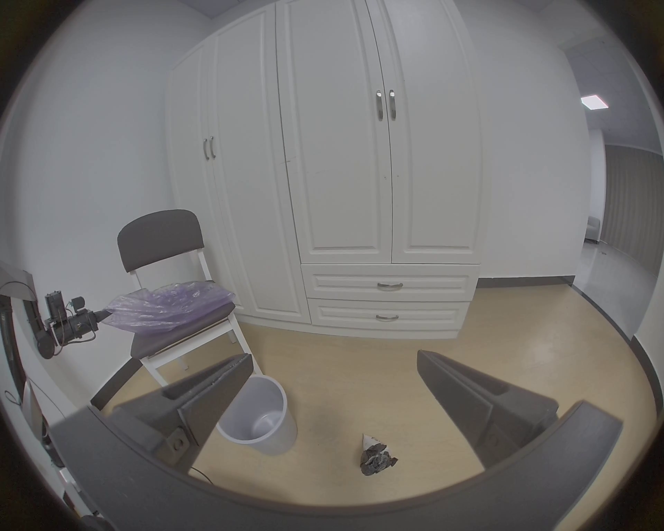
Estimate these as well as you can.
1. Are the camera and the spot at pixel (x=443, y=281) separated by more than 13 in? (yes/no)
Yes.
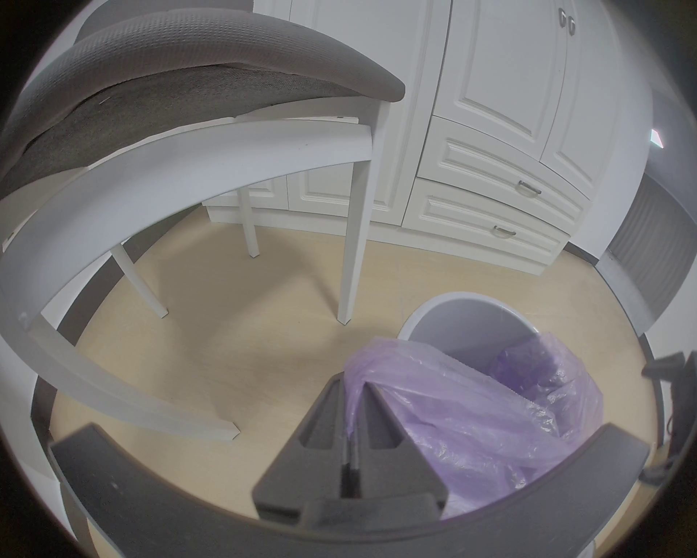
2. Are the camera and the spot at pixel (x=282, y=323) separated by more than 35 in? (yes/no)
No.
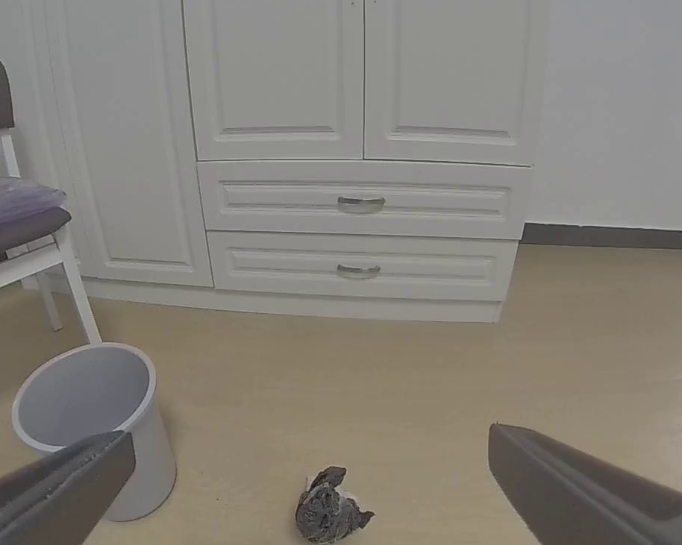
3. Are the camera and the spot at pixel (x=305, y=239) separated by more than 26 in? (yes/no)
Yes.
